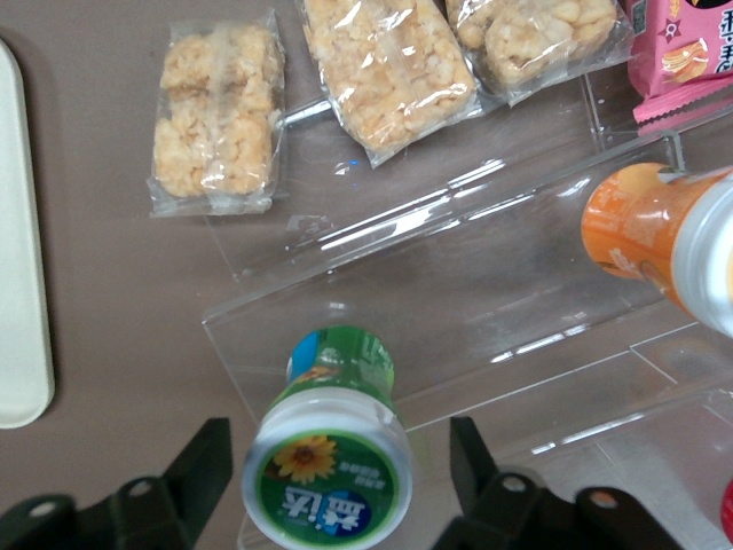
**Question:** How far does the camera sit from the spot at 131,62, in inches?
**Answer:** The camera sees the spot at 131,62 at a depth of 10.5 inches.

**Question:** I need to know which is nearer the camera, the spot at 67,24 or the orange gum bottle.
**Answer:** Between the orange gum bottle and the spot at 67,24, the nearer to the camera turns out to be the orange gum bottle.

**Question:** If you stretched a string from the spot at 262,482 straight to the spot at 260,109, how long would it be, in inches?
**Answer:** The direct distance between the spot at 262,482 and the spot at 260,109 works out to 7.3 inches.

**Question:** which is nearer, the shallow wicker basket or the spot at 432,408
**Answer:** I don't see a shallow wicker basket.

